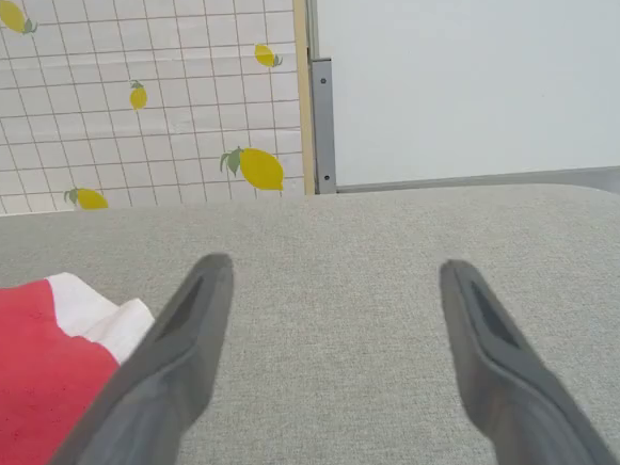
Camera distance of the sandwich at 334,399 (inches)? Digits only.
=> Not visible
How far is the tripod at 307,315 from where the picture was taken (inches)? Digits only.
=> Can't see any tripod
